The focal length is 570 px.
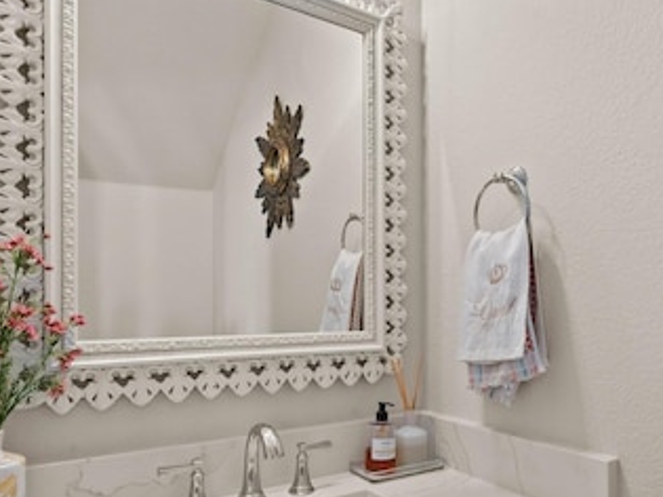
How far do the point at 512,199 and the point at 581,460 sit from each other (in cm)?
56

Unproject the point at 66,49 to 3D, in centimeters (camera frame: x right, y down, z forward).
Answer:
(-44, -33, 111)

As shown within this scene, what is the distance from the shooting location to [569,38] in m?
1.11

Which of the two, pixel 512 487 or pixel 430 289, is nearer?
pixel 512 487

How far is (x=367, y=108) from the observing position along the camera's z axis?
143 centimetres

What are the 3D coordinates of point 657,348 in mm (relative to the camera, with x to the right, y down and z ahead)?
(558, 169, 885)

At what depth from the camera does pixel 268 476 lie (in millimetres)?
1188

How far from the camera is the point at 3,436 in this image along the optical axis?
96 centimetres

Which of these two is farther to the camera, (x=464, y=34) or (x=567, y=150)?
(x=464, y=34)

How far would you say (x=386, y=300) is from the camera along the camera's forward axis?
139 cm

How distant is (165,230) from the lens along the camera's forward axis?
1.17 metres

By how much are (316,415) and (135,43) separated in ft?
2.71

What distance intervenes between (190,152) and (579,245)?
0.78 metres

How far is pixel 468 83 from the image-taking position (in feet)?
4.47

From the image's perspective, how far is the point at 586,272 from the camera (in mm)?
1024

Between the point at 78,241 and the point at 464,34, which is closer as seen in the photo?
the point at 78,241

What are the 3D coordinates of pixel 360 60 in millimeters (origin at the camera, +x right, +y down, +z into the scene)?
(85, -441, 1446)

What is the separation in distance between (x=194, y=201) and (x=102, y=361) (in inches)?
13.8

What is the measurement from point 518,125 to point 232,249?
0.65 metres

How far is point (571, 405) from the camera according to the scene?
3.36 feet

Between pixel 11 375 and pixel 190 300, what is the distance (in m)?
0.32
